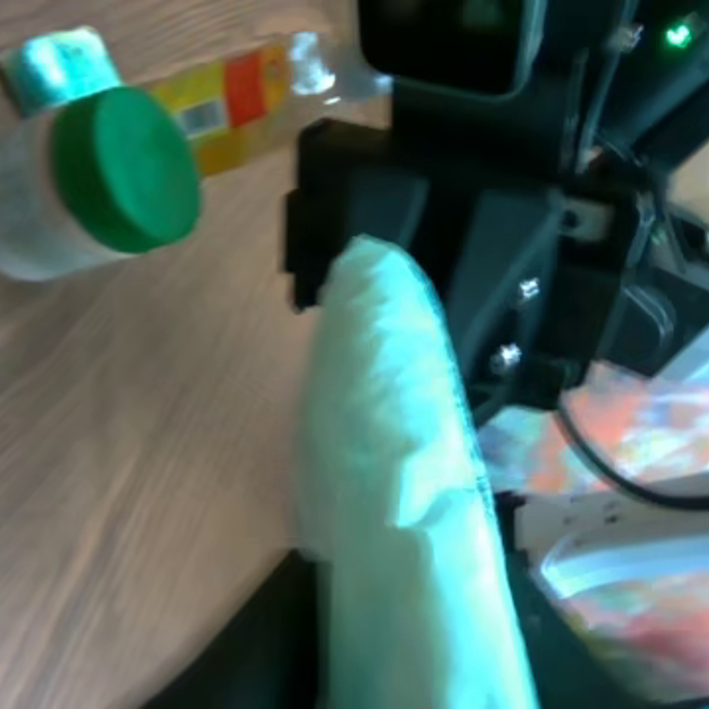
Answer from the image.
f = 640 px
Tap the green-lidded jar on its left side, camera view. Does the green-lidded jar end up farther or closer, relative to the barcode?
closer
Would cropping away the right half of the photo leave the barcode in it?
yes
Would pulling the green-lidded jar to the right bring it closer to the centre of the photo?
yes
